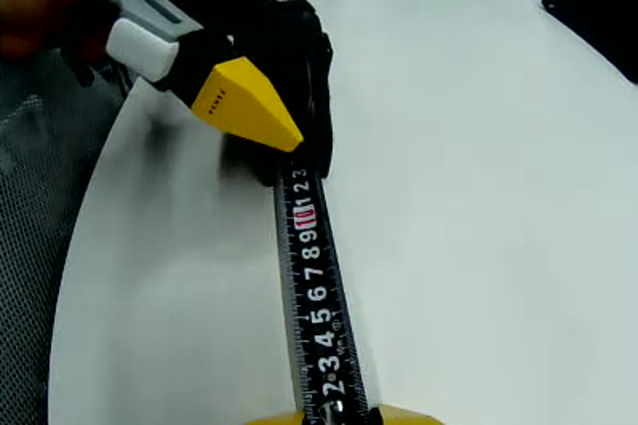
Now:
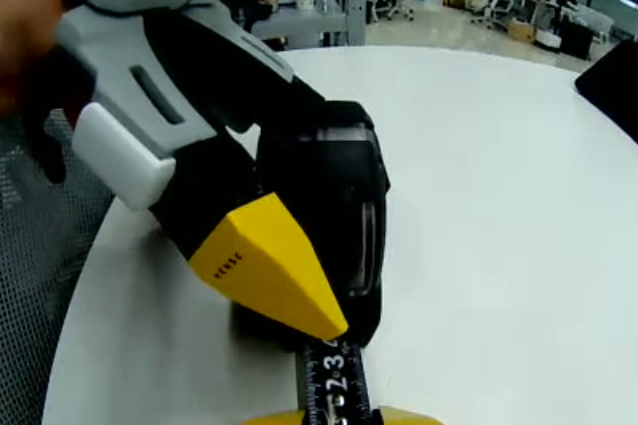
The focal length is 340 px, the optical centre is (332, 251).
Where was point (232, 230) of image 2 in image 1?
[218, 75]
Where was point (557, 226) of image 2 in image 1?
[502, 102]
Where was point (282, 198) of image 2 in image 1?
[251, 61]
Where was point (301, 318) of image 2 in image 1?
[268, 133]
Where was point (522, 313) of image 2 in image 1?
[462, 160]
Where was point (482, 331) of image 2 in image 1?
[425, 170]
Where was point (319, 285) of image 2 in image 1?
[278, 107]
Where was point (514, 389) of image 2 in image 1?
[455, 213]
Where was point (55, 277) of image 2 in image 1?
[70, 180]
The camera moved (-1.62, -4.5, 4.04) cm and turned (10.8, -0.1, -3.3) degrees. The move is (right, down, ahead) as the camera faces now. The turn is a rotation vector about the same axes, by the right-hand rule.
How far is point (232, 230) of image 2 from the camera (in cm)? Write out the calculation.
Same point in image 1: (218, 75)
Lens distortion: too large to triangulate
Estimated depth ≈ 8.8 cm
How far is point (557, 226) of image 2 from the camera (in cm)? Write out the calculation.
Same point in image 1: (502, 102)
Lens distortion: too large to triangulate
Estimated depth ≈ 18.8 cm
